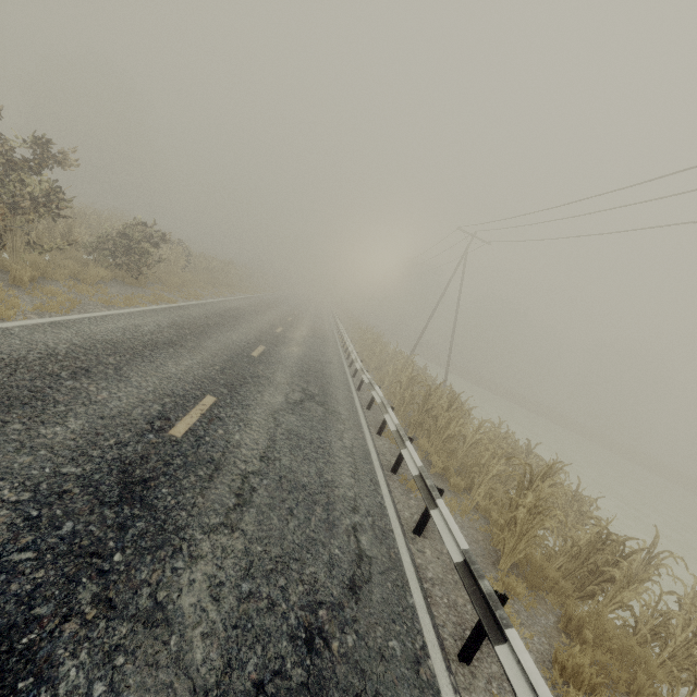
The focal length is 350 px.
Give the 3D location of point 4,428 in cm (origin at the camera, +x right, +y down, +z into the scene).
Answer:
(-365, 85, 371)

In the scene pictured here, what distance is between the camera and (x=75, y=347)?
6199 mm

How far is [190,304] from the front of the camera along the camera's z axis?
14156 millimetres

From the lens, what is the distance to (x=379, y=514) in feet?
18.3

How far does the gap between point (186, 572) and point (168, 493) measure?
1.01m

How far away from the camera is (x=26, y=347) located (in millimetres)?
5508

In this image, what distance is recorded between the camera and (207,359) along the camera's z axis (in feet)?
27.9

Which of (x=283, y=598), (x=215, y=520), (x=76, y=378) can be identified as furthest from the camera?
(x=76, y=378)

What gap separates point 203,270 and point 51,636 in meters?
24.9

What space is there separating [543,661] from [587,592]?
2.45 m

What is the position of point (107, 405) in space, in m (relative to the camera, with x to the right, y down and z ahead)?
(-3.39, 0.80, 4.90)

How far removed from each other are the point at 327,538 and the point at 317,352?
1219 centimetres

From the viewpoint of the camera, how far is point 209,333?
10.9 meters

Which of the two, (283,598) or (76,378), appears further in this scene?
(76,378)

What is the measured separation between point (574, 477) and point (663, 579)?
10.4m

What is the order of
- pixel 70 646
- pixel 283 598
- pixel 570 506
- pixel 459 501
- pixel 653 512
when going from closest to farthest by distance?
1. pixel 70 646
2. pixel 283 598
3. pixel 459 501
4. pixel 570 506
5. pixel 653 512

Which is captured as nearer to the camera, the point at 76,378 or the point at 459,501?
the point at 76,378

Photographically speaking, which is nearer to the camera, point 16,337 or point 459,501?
point 16,337

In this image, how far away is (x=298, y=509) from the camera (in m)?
4.68

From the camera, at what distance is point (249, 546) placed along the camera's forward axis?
3.69 meters

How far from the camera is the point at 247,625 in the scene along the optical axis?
2.90m
